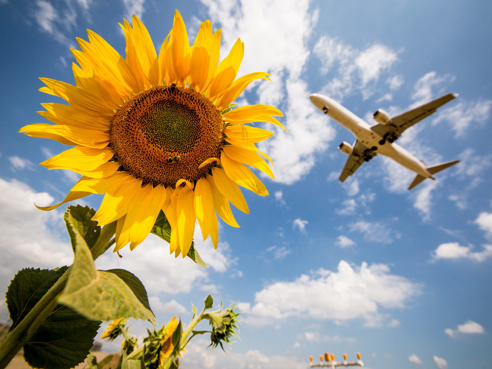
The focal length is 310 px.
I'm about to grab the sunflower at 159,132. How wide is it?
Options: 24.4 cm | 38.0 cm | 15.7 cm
24.4 cm
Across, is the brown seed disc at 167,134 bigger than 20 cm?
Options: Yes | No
No
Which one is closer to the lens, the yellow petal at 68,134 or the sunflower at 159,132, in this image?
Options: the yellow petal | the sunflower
the yellow petal
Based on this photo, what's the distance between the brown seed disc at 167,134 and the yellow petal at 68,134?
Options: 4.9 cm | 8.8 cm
8.8 cm
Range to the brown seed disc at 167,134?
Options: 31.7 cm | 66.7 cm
31.7 cm
